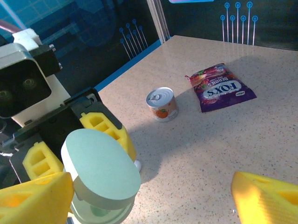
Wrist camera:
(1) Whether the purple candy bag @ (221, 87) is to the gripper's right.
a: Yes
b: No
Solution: a
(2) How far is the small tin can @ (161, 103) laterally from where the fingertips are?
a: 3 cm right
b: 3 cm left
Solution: a
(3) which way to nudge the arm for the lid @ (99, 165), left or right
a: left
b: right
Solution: a
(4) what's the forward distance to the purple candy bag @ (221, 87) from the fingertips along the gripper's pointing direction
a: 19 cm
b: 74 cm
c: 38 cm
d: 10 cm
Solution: c
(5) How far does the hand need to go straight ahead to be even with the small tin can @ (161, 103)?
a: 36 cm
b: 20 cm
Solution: a
